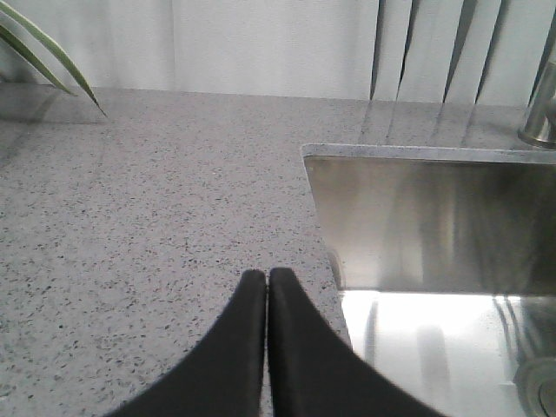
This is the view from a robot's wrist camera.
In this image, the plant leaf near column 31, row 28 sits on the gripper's left.
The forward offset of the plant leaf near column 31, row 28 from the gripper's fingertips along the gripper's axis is 34 centimetres.
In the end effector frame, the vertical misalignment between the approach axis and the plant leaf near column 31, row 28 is 6 centimetres up.
